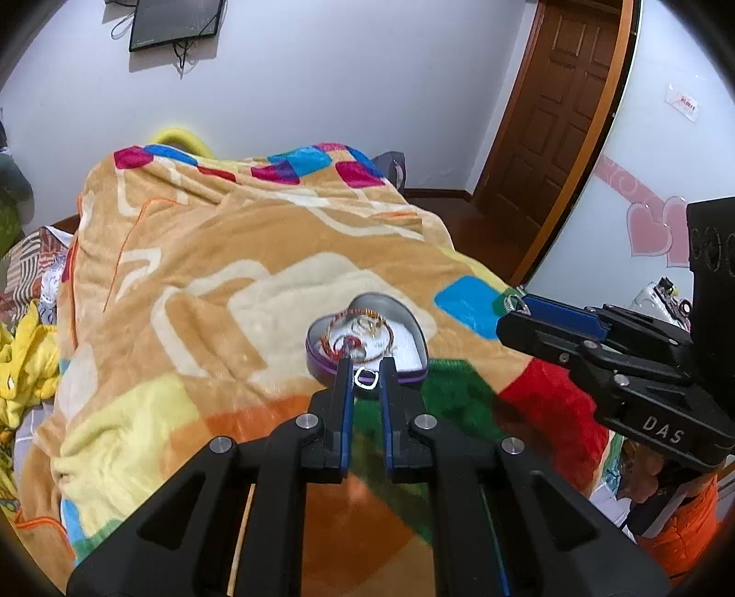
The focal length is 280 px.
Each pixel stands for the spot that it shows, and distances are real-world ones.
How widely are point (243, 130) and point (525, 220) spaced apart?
5.958 feet

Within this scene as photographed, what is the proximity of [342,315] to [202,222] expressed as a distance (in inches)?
9.16

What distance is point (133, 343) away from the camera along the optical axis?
0.197 metres

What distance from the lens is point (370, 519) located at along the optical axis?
0.438 ft

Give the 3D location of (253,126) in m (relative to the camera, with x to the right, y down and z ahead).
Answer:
(-0.544, -0.811, 1.090)

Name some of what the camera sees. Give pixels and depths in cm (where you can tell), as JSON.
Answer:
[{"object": "small silver ring", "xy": [366, 379]}, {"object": "wooden door", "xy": [556, 120], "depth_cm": 124.6}, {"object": "purple heart-shaped tin", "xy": [416, 374], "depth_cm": 20.7}]

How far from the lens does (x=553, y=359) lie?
105 millimetres

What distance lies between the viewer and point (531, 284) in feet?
3.945

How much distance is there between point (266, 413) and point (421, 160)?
189.4 cm

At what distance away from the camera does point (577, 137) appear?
1164 millimetres

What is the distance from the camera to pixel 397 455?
0.225 feet

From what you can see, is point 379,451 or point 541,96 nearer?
point 379,451

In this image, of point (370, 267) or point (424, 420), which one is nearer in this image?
point (424, 420)

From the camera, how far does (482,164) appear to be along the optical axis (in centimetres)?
191.4

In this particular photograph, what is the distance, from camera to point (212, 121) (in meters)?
0.964

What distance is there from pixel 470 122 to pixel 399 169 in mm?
843

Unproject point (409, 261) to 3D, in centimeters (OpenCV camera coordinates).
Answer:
(5.4, -4.6, 36.9)

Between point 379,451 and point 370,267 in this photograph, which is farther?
point 370,267
